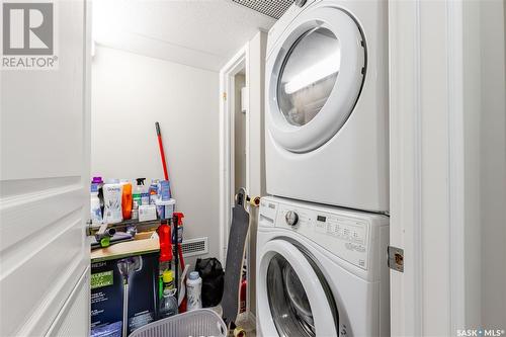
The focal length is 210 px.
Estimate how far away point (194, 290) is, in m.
1.698
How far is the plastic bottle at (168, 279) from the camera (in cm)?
159.3
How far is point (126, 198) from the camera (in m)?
1.582
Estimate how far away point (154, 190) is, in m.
1.797
